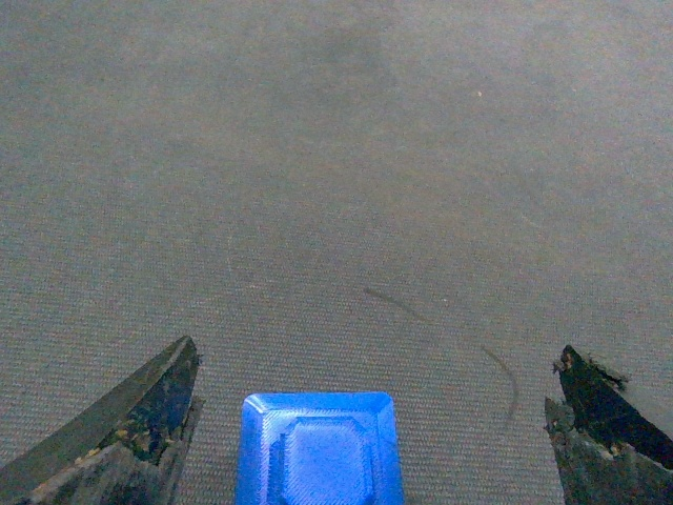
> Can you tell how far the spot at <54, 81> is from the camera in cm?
32.4 cm.
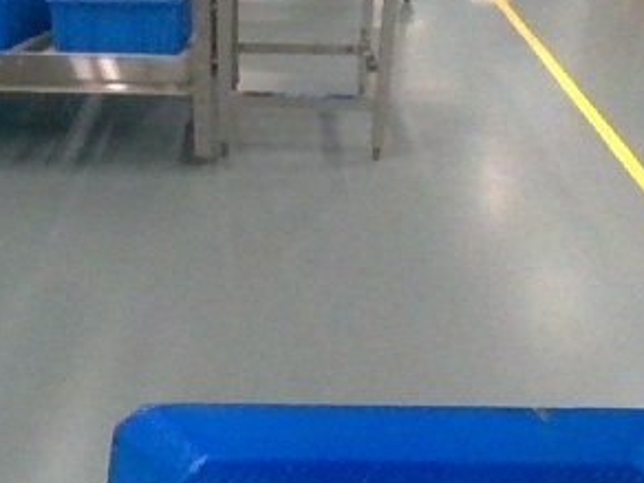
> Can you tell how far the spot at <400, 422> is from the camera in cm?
6.8 cm.
